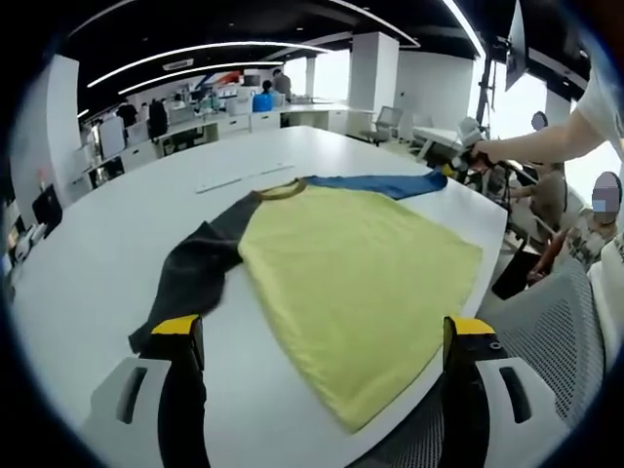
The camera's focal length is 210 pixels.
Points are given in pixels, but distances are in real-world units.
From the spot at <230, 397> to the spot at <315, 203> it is 356 mm.
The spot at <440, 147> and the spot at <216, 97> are 5437 mm apart.
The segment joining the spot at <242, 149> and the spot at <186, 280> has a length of 646 mm.
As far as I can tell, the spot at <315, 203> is 409 mm from the camera.
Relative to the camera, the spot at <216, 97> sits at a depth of 4219 mm.
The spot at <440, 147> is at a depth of 2140 mm.
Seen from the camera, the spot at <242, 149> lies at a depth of 734 mm.
